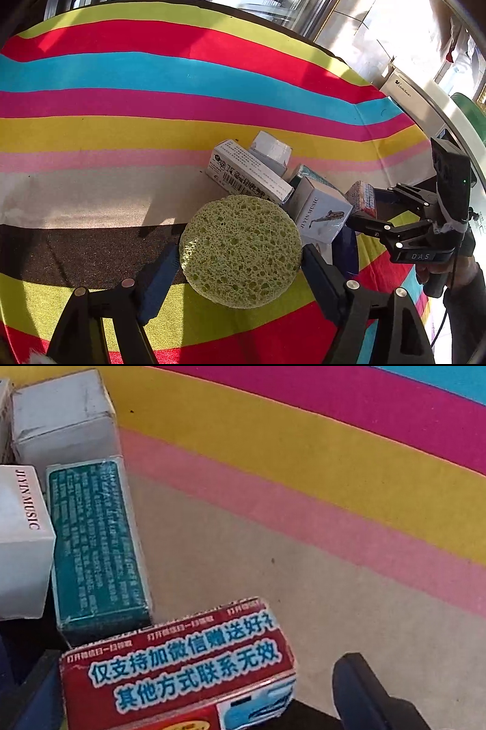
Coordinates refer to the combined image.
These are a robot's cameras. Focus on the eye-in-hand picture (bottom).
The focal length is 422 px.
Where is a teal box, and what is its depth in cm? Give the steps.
Pixel: (95, 541)
Opposite edges: (54, 556), (139, 542)
Span in pixels = √((139 - 54)² + (556 - 542)²) = 86 px
Actual span ≈ 2.9 cm
Distance = focal length · actual span / span in pixels = 422 · 2.9 / 86 = 14.2 cm
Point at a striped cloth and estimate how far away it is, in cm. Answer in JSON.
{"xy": [402, 391], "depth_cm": 19.0}
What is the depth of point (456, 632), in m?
0.14
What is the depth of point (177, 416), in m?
0.20
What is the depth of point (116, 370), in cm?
22.5
